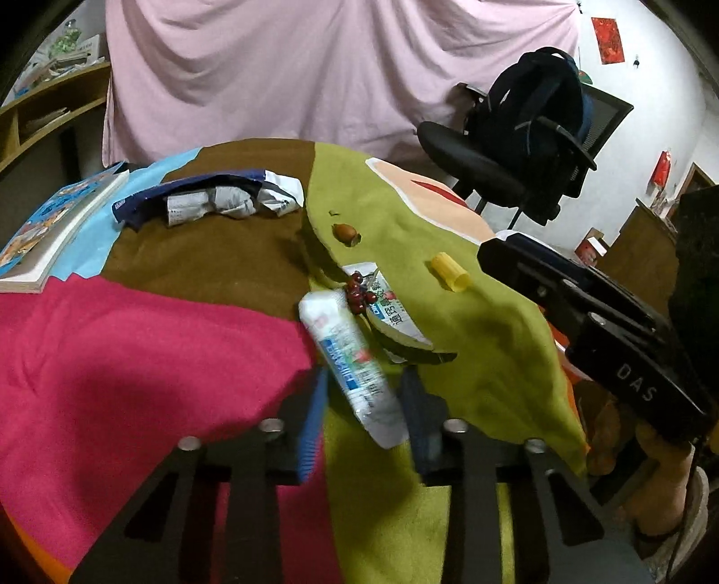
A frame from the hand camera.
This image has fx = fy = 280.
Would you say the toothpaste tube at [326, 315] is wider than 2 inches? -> no
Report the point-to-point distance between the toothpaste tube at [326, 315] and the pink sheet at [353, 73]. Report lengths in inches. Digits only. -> 38.5
